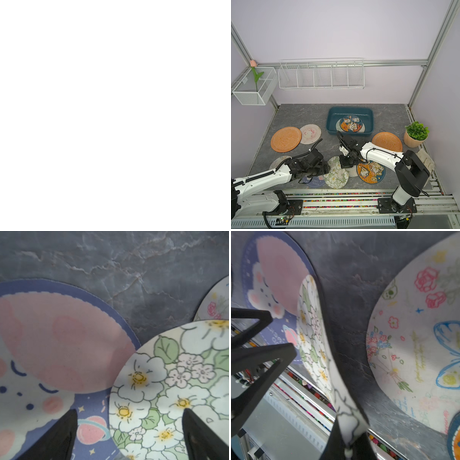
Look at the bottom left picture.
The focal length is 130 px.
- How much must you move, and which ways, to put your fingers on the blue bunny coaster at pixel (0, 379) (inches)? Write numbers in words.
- left: four inches, up: one inch, forward: one inch
